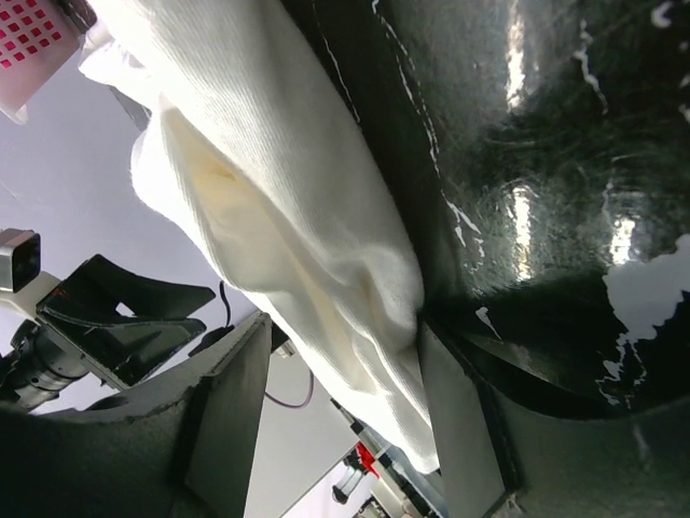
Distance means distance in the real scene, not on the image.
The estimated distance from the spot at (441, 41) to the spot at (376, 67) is 19mm.
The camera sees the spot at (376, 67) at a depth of 79mm.
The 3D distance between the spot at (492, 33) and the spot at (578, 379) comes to 75mm.
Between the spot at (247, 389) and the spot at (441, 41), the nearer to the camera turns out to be the spot at (441, 41).
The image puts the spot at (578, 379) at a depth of 94mm.
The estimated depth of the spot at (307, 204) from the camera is 95mm.
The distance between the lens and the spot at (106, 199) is 731mm.
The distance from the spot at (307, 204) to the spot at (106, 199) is 766mm.
